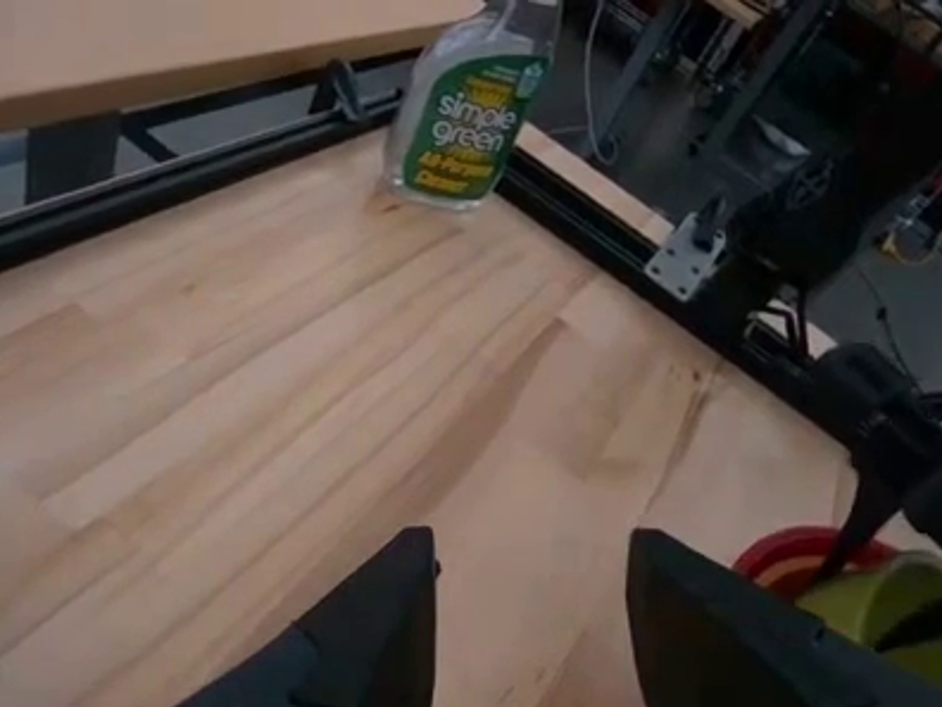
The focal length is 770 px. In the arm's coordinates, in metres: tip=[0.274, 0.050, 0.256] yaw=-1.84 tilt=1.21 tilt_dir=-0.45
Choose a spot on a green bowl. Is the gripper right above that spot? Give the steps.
Green bowl: at (876, 596)
Where the gripper would land: below the image
Gap right in the image ≈ 0.250 m
Gap up in the image ≈ 0.146 m
Image right, in the arm's axes = (cos(yaw), sin(yaw)) = (cos(-1.84), sin(-1.84)) = (-0.266, -0.964)
Image up, in the arm's axes = (-sin(yaw), cos(yaw)) = (0.964, -0.266)
Move = gap right × image right + gap up × image up = 0.250 × (-0.266, -0.964) + 0.146 × (0.964, -0.266) = (0.074, -0.280) m
New position = tip + move = (0.274, 0.050) + (0.074, -0.280) = (0.348, -0.230) m
Distance to move = √(0.074² + (-0.280)²) = 0.290 m
Lined up (within 0.02 m)? 0.290 ≥ 0.02, so no
